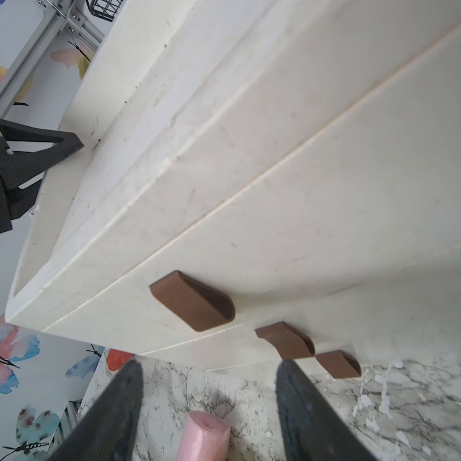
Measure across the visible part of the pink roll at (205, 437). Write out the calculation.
True size ≈ 5.1 cm
Edges: (182, 434), (230, 441)
Size in pixels = √((230 − 182)² + (441 − 434)²) = 49 px
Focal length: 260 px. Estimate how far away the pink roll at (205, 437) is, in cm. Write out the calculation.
Depth = focal length × true size ÷ size in pixels = 260 × 5.1 ÷ 49 = 27.1 cm
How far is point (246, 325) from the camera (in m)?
0.148
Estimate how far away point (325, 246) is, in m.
0.088
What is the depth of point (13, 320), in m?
0.156
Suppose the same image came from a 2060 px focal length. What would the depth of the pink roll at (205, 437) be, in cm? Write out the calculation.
Depth = focal length × true size ÷ size in pixels = 2060 × 5.1 ÷ 49 = 214.4 cm
